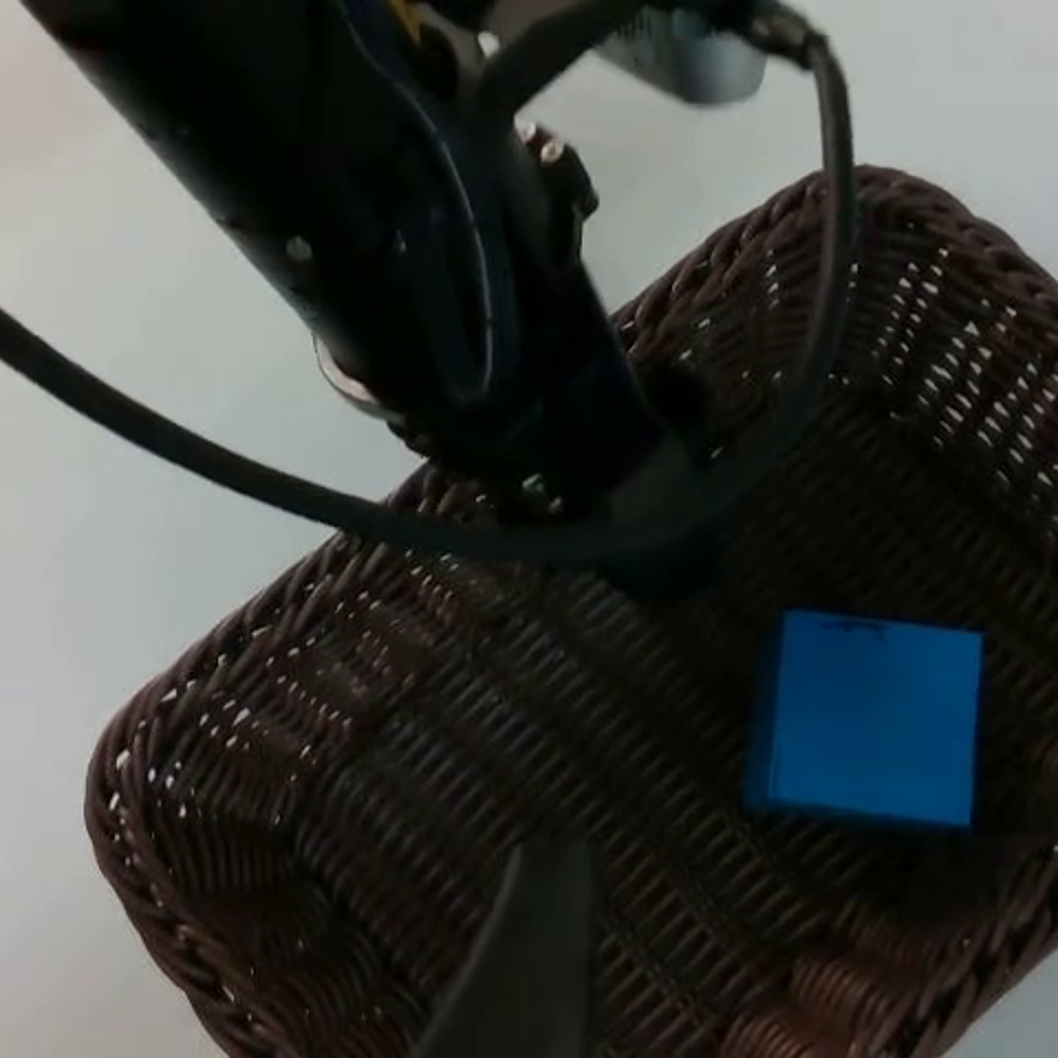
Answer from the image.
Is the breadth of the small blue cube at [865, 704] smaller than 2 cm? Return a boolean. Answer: false
